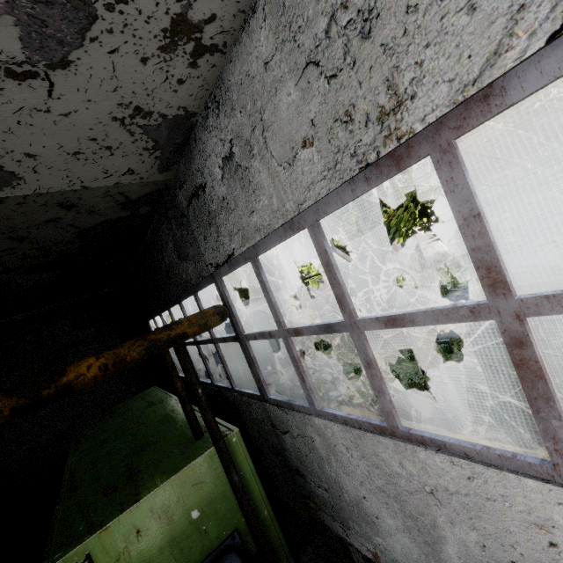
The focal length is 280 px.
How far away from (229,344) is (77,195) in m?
13.0

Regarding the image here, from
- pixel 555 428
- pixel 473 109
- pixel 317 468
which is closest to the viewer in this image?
pixel 473 109

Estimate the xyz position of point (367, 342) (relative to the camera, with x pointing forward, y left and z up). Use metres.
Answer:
(2.82, -0.86, -0.61)

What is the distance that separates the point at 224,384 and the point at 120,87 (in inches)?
231

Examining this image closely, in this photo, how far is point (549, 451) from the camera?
186 cm

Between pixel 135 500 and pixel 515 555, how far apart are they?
3.45 metres

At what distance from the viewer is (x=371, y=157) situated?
82.6 inches

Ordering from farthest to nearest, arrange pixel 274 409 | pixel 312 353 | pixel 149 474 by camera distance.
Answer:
1. pixel 312 353
2. pixel 274 409
3. pixel 149 474

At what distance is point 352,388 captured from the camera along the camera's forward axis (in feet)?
33.1

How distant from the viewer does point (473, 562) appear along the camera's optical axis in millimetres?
2594

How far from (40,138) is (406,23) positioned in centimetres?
356

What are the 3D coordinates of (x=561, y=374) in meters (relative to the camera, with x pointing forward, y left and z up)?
(6.44, -6.41, -2.12)

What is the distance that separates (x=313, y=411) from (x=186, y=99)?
429 cm

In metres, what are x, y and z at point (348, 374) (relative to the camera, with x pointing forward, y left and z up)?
(11.34, -2.71, -3.74)

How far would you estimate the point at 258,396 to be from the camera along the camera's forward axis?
17.3 feet

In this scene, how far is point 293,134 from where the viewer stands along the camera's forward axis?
2588 mm

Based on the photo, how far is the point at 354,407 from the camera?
21.1 ft

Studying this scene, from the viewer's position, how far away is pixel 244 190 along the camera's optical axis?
345cm

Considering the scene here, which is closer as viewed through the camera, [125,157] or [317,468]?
[125,157]

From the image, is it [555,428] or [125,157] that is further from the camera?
[125,157]

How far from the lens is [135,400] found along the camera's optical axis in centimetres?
752

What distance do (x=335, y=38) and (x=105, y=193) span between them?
4150 mm

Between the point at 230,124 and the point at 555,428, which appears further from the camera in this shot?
the point at 230,124
